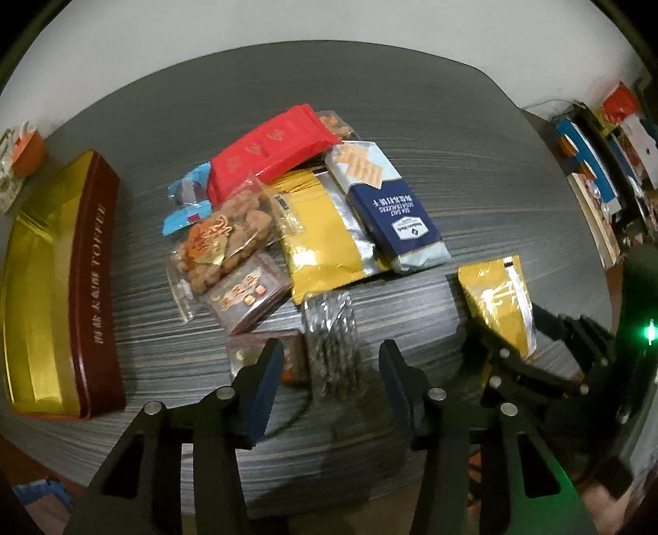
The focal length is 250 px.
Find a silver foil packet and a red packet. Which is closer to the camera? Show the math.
Silver foil packet: pixel (331, 342), depth: about 14.8 cm
Red packet: pixel (267, 152), depth: about 18.3 cm
Depths: 14.8 < 18.3
Closer to the camera: silver foil packet
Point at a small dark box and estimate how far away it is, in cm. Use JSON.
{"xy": [293, 357], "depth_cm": 14.9}
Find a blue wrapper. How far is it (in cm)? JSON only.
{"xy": [184, 206], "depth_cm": 17.3}
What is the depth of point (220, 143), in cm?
20.2
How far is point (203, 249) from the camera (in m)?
0.160
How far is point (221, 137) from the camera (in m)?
0.205
